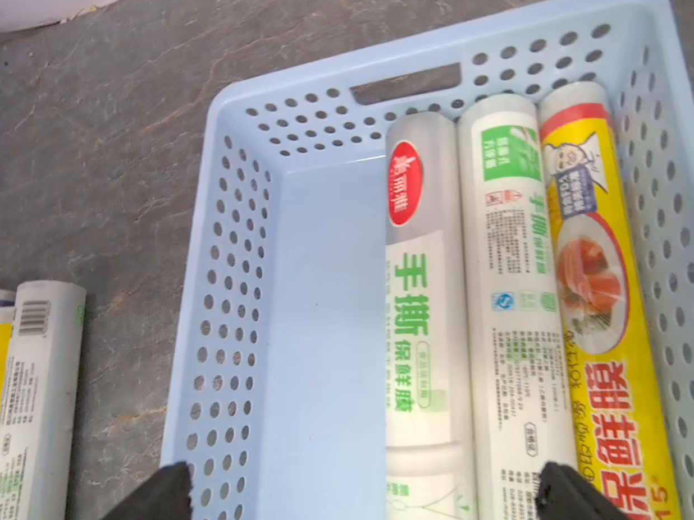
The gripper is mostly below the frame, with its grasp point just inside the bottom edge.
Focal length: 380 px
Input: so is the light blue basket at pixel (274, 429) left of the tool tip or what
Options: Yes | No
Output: Yes
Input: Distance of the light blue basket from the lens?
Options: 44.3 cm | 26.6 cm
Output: 26.6 cm
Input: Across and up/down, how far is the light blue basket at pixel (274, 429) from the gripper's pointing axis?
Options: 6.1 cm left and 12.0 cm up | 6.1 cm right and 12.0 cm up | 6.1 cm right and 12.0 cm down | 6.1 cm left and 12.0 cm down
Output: 6.1 cm left and 12.0 cm down
